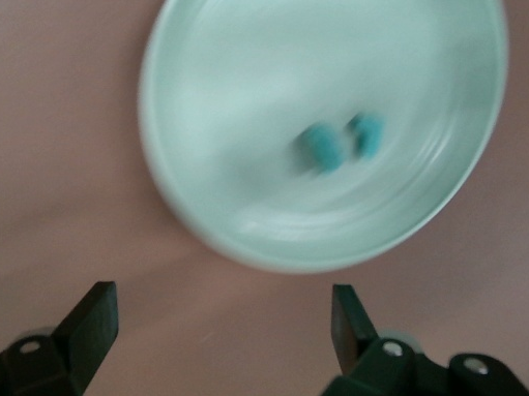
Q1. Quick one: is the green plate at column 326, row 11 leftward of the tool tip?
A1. no

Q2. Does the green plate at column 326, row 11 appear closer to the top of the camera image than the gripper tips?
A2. Yes.

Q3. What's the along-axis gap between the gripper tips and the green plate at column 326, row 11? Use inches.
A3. Roughly 2.4 inches.

